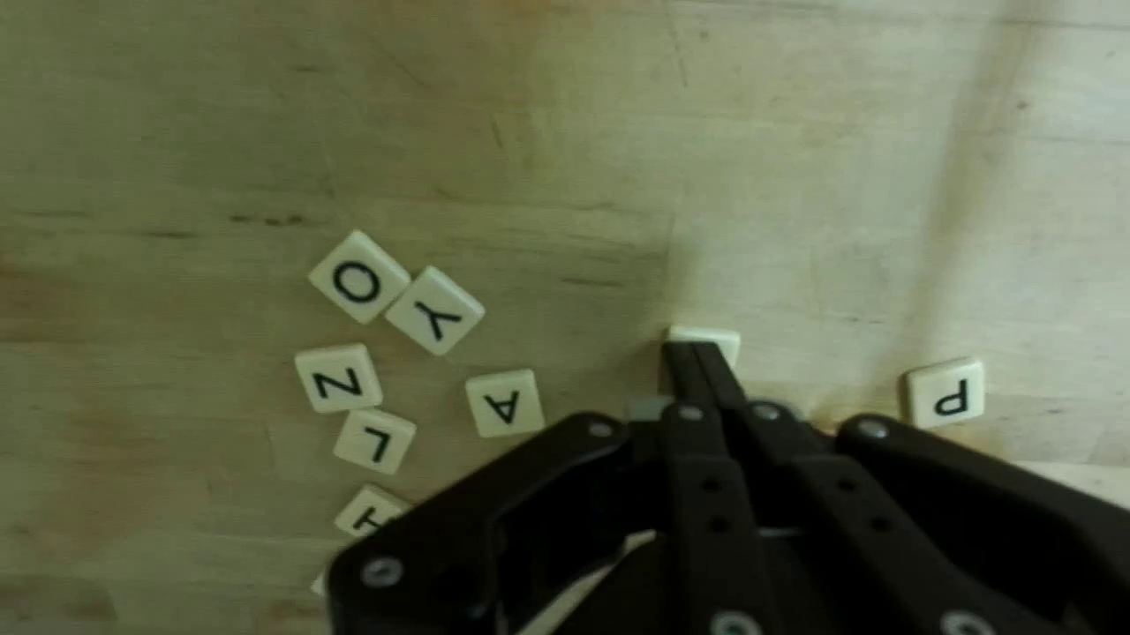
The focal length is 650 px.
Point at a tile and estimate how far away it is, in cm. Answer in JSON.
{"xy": [505, 403], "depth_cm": 17.9}
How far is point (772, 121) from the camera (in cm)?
14.6
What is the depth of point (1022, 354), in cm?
17.6
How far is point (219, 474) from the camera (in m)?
0.195
